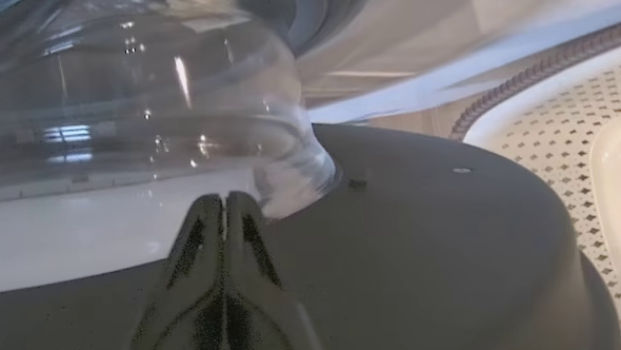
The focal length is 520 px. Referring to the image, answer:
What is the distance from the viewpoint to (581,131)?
475 millimetres

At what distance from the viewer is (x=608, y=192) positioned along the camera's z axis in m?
0.50

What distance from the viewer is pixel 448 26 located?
320 mm

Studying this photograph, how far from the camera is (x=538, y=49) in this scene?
0.38 meters

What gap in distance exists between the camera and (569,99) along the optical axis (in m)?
0.42

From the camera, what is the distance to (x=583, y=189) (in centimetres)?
50.2

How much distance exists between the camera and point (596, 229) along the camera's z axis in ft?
1.65
